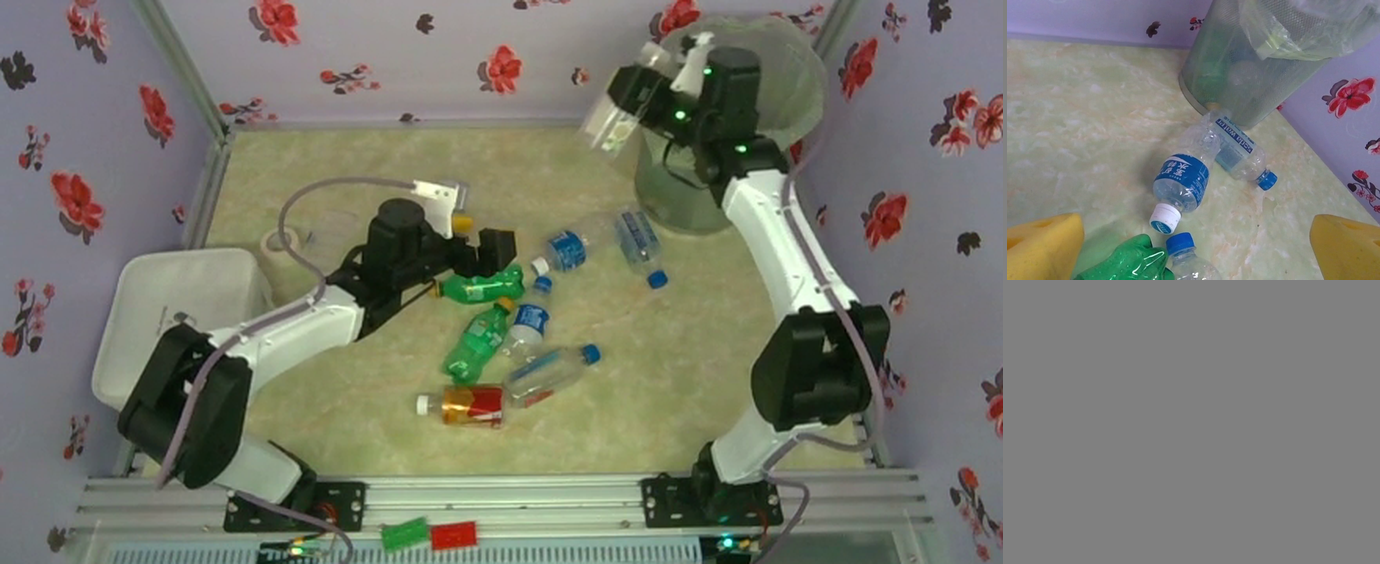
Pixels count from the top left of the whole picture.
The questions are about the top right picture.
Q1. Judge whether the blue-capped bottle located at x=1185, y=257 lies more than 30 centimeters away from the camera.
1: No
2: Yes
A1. 1: No

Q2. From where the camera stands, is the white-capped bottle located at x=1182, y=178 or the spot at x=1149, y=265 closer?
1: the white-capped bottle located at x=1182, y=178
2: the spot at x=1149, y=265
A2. 2: the spot at x=1149, y=265

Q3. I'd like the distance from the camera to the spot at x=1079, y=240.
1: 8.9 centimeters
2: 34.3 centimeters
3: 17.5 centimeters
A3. 1: 8.9 centimeters

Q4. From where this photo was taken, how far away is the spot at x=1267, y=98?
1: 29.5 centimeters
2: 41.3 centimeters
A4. 2: 41.3 centimeters

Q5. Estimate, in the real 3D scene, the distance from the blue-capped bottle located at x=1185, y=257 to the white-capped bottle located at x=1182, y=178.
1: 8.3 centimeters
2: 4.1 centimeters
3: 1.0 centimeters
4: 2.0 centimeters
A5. 1: 8.3 centimeters

